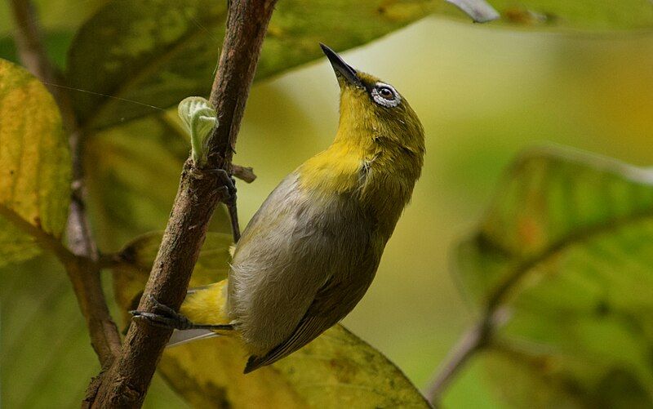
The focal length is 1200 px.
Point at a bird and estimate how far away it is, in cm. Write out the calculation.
Location: (315, 229)
Endpoints: (244, 371), (406, 100)
Size in pixels = sqrt((406 - 244)^2 + (371 - 100)^2) = 316 px
Physical size: about 7.1 cm
Distance from the camera = focal length * physical size / size in pixels = 1200 * 7.1 / 316 = 27.0 cm
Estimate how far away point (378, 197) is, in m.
0.281
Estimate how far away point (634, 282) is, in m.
0.343
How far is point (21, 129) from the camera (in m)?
0.240
